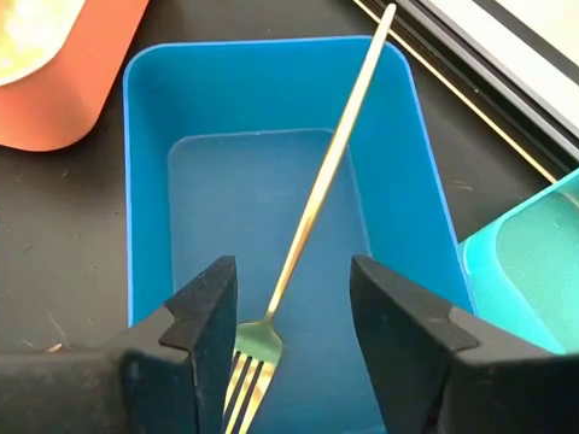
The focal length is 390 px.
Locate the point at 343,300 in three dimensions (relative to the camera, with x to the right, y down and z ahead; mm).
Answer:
(28, 44, 209)

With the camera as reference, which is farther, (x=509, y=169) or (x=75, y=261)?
(x=509, y=169)

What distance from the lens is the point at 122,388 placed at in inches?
1.37

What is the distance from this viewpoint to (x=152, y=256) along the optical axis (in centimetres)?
16.2

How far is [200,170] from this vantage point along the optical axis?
0.717 feet

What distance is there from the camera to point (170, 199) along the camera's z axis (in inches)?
8.30

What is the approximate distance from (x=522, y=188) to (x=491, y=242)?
0.112 meters

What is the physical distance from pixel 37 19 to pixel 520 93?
309mm

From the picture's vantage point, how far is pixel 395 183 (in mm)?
194

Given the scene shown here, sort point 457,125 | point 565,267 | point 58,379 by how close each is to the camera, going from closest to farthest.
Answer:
point 58,379, point 565,267, point 457,125

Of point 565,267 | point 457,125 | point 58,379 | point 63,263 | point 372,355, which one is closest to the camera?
point 58,379

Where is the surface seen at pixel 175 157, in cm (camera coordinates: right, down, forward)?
(-6.5, -3.4, 21.8)

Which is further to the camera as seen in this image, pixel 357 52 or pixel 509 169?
pixel 509 169

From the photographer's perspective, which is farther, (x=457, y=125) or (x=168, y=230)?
(x=457, y=125)

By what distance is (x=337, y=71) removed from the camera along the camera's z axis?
0.648 feet

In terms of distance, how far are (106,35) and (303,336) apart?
183 mm

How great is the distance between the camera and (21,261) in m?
0.190

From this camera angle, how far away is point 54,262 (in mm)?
192

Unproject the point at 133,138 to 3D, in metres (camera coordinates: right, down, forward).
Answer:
(-0.063, -0.032, 0.153)

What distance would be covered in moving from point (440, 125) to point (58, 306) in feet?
0.806

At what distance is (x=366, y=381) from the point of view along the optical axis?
0.197 meters

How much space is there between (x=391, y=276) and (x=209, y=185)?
14.5 cm

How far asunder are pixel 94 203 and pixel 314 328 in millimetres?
136
